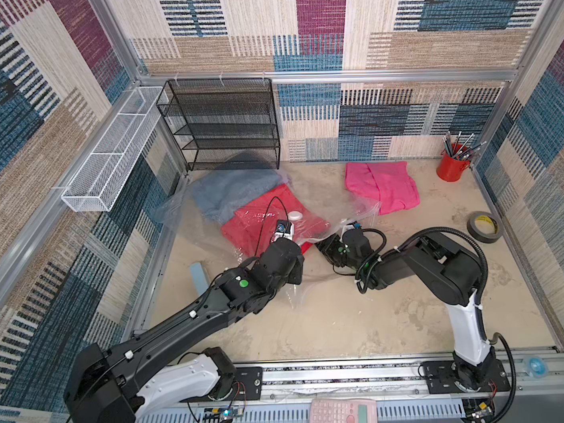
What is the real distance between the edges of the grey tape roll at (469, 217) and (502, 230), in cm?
10.8
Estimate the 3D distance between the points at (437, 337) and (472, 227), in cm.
38.5
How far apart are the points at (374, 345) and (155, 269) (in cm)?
73.7
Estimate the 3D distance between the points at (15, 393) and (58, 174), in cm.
42.5
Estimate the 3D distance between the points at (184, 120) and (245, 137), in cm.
21.7
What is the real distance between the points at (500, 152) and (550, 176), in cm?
25.9
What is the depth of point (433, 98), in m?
1.061
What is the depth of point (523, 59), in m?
0.917
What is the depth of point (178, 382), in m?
0.548
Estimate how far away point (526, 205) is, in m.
0.969
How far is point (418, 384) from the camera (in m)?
0.750
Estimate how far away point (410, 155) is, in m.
1.263
